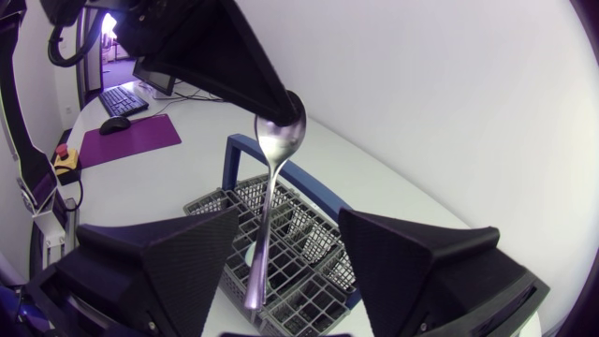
point (197, 70) range from camera:
3.5 inches
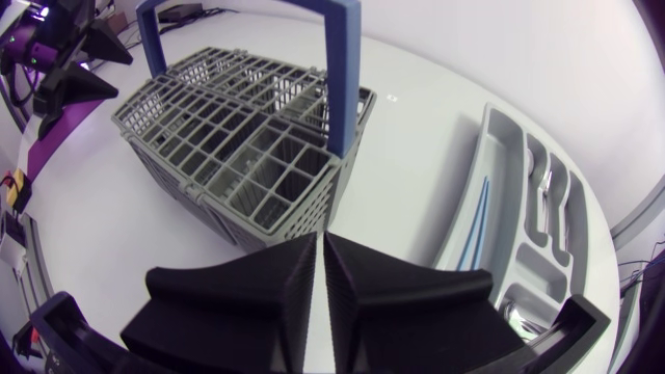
the organizer at pixel (497, 151) range from camera:
13.3 inches
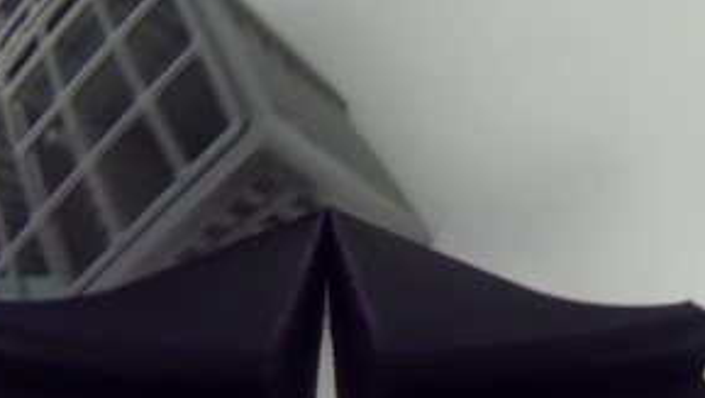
point (381, 86) range from camera:
8.5 inches
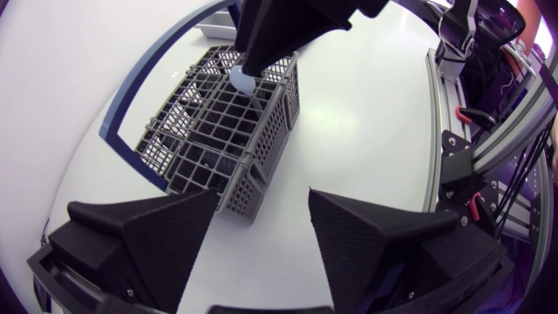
point (332, 187) range from camera:
10.5 inches
